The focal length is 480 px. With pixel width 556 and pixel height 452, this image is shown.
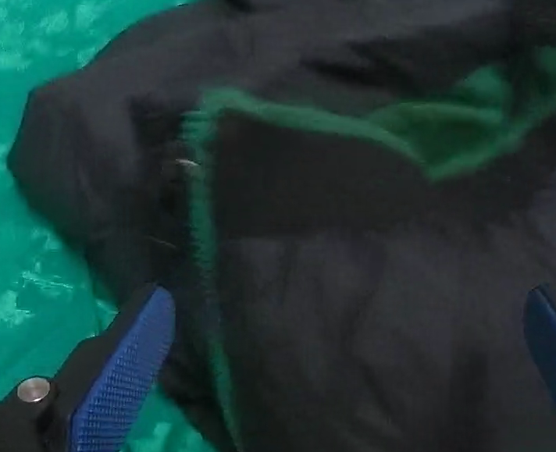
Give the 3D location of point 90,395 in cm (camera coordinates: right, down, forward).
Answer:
(-3.3, 3.0, 7.6)

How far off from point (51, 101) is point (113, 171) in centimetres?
5.4

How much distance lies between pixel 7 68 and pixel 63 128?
13.2 centimetres

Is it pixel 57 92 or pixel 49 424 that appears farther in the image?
pixel 57 92

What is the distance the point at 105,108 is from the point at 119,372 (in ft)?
0.60

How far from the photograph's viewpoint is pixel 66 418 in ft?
0.23

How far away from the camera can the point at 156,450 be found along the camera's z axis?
0.22 meters

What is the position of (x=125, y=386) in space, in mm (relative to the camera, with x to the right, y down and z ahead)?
(-30, 32, 88)

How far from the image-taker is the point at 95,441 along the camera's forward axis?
0.245 feet

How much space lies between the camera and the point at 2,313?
225 mm

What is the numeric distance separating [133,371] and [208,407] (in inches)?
5.72

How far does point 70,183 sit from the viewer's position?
233 mm

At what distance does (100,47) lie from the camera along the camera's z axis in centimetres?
34.1

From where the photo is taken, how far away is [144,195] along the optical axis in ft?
0.74

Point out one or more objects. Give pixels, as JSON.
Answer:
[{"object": "black padded jacket", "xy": [414, 235]}]

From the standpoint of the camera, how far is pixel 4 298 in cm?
22.9

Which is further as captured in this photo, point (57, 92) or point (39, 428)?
point (57, 92)

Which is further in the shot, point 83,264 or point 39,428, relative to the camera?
point 83,264
